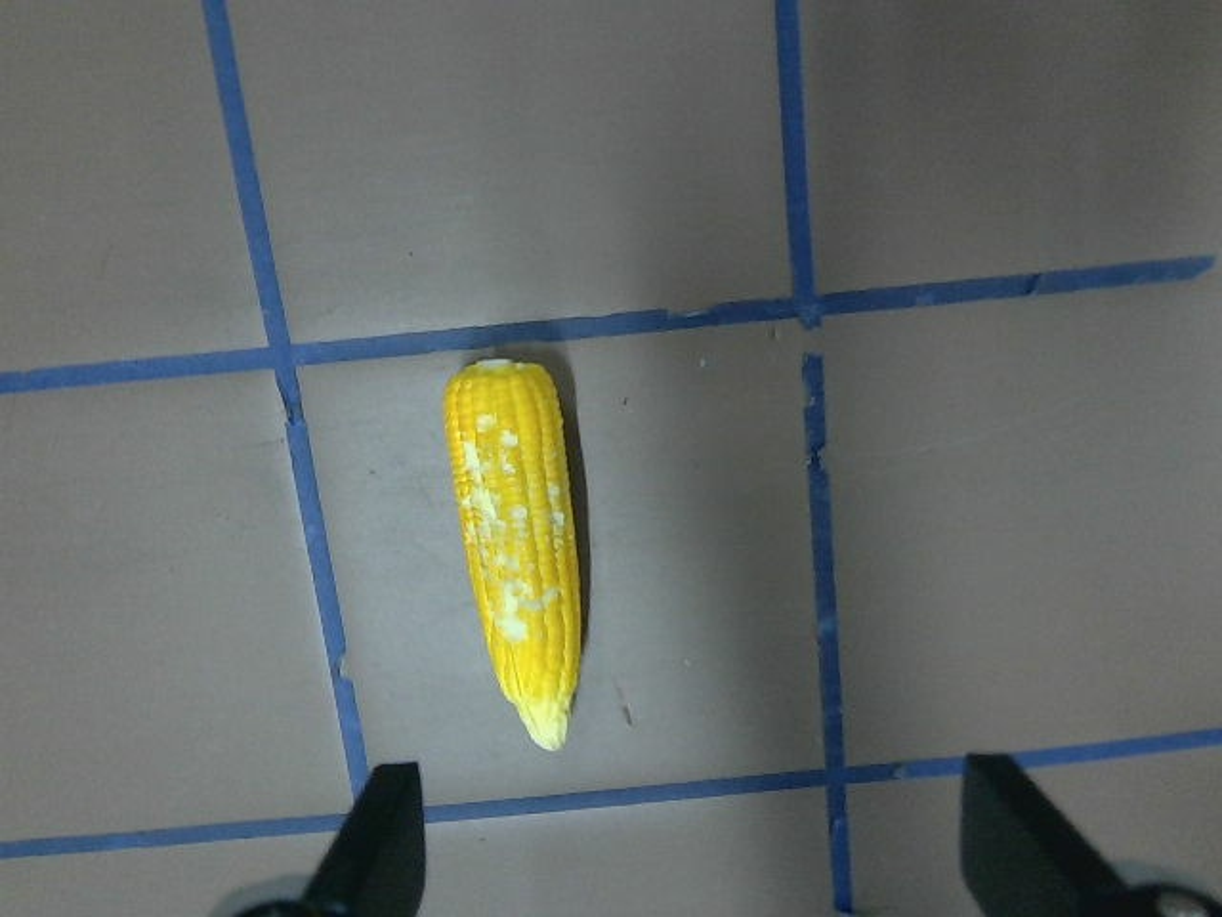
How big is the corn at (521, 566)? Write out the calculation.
Real size ~ 17.8 cm
Endpoints: (495, 360), (545, 747)
Size in pixels = sqrt((545 - 495)**2 + (747 - 360)**2) = 390 px
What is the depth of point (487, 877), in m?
0.46
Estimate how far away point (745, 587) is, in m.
0.43
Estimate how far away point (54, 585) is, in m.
0.42
